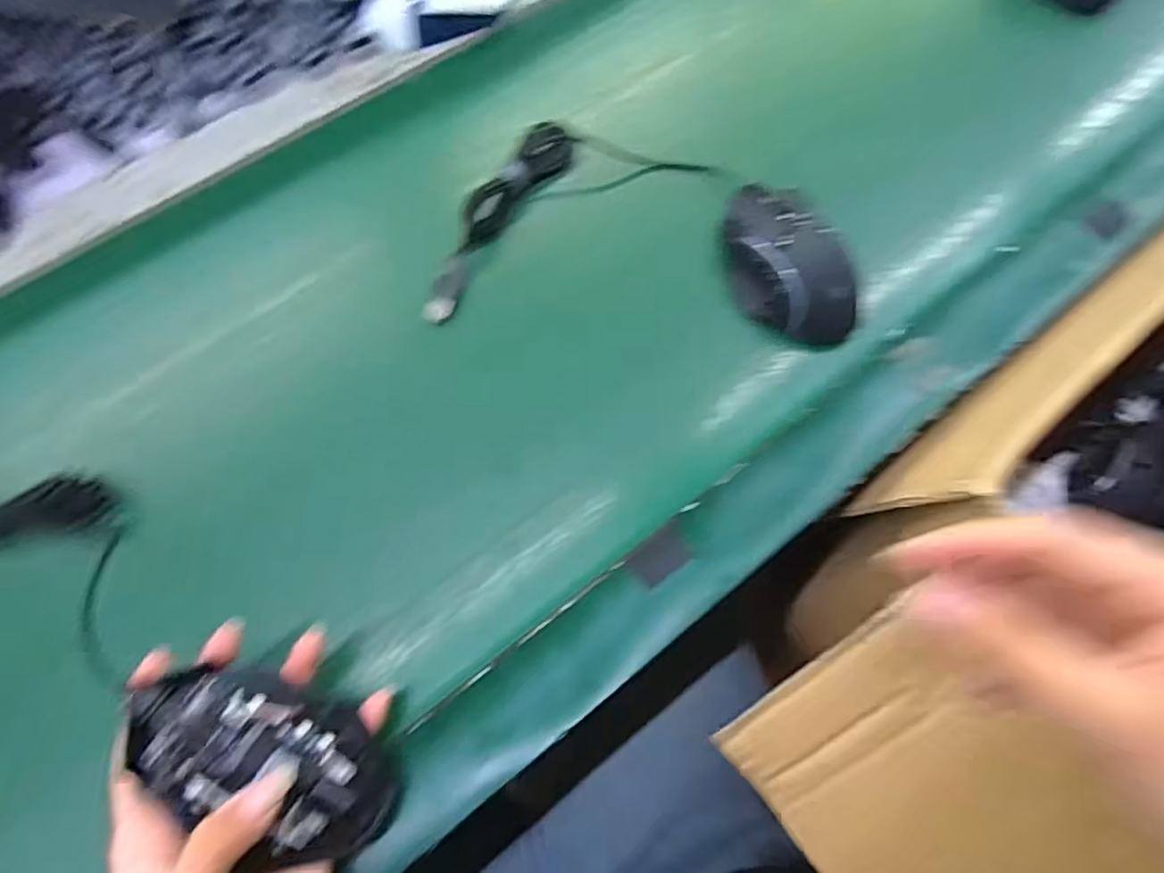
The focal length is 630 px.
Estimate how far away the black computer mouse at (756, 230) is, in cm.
41.9
